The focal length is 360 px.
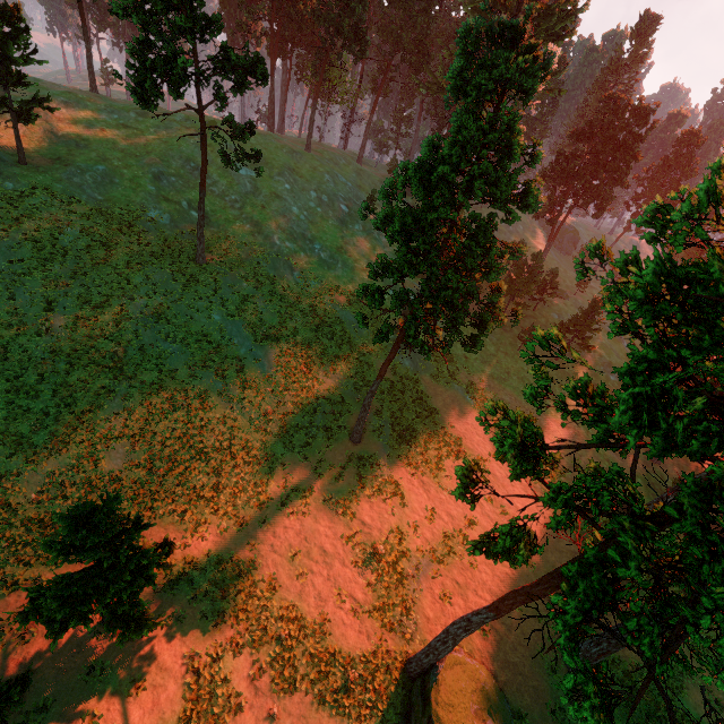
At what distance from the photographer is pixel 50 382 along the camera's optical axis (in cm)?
2195

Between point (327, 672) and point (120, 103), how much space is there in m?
59.2

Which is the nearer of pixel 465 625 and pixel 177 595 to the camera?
pixel 465 625

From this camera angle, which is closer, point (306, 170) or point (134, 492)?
point (134, 492)

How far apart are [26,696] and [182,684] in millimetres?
5438

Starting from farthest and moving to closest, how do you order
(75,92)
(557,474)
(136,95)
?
(75,92) → (557,474) → (136,95)

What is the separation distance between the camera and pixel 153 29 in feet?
66.3

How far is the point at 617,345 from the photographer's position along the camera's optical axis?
5188 cm

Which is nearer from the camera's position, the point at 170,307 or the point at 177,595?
the point at 177,595

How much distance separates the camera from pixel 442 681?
1667cm

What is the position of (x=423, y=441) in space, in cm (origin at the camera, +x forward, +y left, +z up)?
(2945, -502, -649)

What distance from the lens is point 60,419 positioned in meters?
21.0

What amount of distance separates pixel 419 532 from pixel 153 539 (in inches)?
617

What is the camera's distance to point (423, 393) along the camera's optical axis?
3375 cm

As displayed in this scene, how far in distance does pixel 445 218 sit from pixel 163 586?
72.0 ft

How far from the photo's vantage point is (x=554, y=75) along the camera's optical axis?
48719 millimetres

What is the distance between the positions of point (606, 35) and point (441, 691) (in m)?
119

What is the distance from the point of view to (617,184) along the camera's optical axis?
48219mm

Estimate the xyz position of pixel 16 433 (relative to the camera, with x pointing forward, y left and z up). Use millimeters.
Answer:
(19625, 18736, -3894)

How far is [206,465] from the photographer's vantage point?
22.7 m

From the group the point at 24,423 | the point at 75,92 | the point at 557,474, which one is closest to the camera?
the point at 24,423

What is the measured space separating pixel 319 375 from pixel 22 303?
2046 centimetres

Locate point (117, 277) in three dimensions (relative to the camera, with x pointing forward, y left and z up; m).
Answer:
(27.62, 18.69, 6.43)
